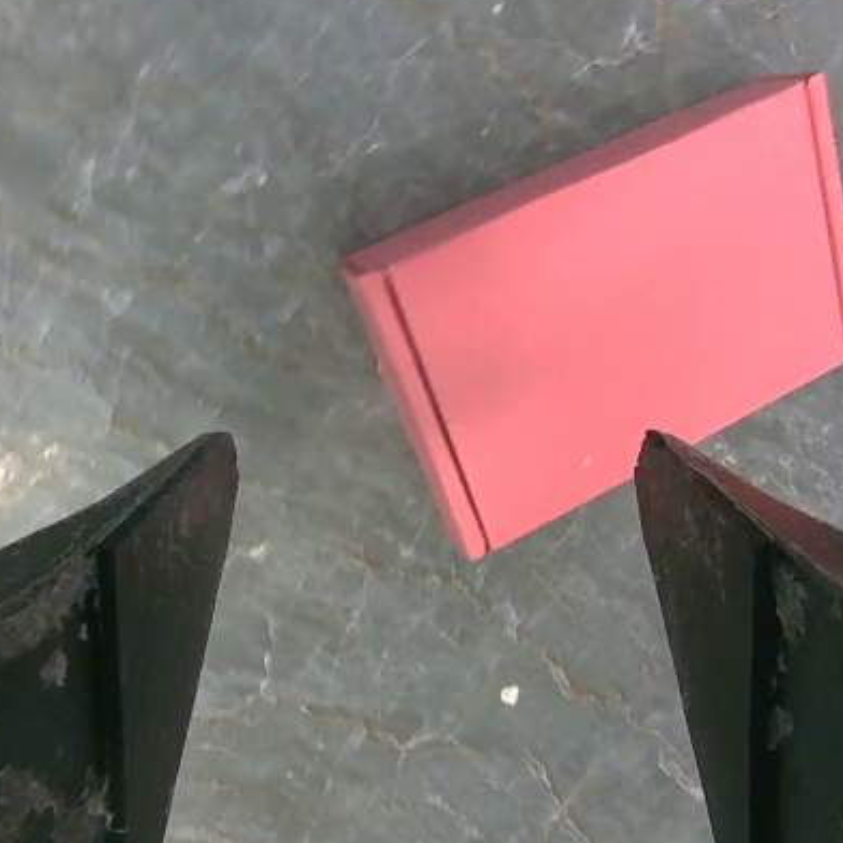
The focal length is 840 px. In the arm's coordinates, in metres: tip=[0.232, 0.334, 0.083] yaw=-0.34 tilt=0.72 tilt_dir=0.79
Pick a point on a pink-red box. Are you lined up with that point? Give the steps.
Pink-red box: at (656, 282)
Spot straight below the gripper: (336, 361)
Error right in the picture ≈ 0.074 m
Error up in the picture ≈ 0.019 m
Picture right, in the arm's axes = (cos(yaw), sin(yaw)) = (cos(-0.34), sin(-0.34)) = (0.943, -0.333)
Picture up, in the arm's axes = (-sin(yaw), cos(yaw)) = (0.333, 0.943)
Move = error right × picture right + error up × picture up = 0.074 × (0.943, -0.333) + 0.019 × (0.333, 0.943) = (0.076, -0.007) m
Goal = tip + move = (0.232, 0.334) + (0.076, -0.007) = (0.308, 0.327) m
Length of the move = √(0.076² + (-0.007)²) = 0.076 m
Lined up (within 0.02 m)? 0.076 ≥ 0.02, so no
